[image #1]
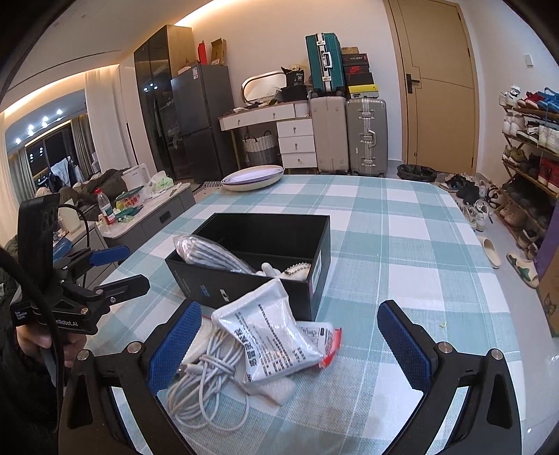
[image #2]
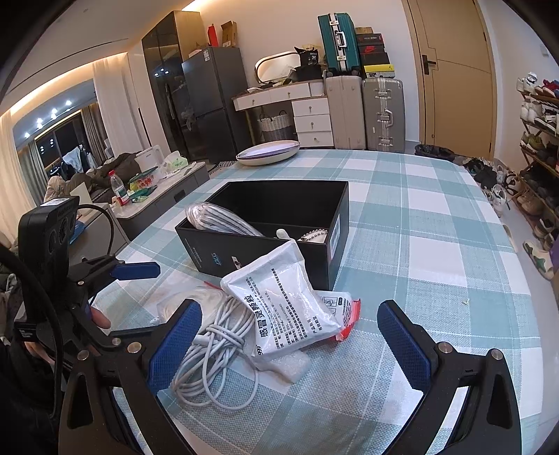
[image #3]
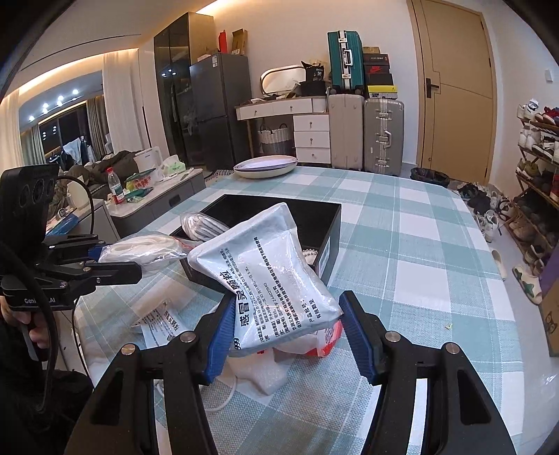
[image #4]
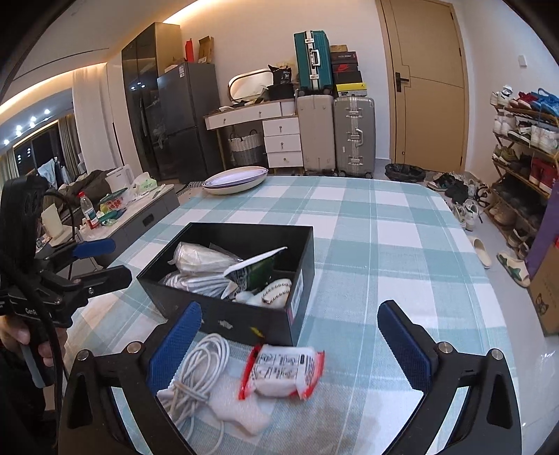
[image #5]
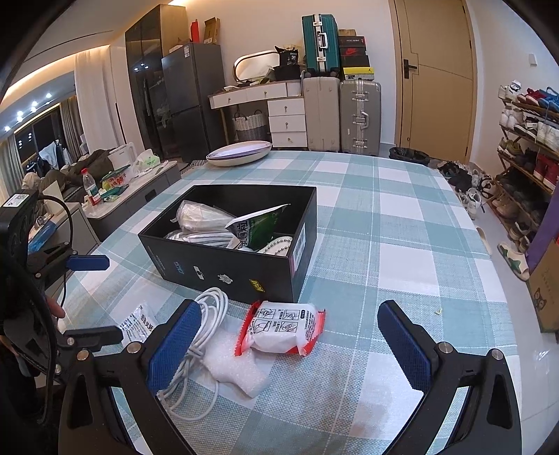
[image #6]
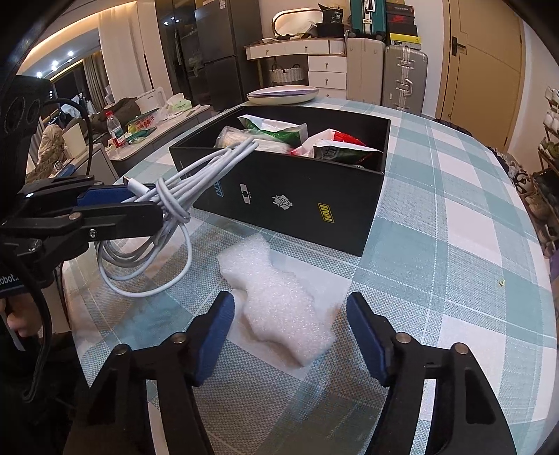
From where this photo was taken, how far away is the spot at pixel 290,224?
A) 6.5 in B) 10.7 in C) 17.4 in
A
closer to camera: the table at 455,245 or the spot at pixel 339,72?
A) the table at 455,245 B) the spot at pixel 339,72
A
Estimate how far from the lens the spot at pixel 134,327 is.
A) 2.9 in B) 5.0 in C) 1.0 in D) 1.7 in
B
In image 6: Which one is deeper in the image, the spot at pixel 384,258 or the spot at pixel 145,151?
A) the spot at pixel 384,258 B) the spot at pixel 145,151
B
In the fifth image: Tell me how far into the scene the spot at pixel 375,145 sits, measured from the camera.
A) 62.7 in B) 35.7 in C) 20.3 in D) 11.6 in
A
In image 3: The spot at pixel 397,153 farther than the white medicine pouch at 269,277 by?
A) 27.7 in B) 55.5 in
B
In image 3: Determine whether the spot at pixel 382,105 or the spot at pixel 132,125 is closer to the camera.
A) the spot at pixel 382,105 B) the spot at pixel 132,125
A
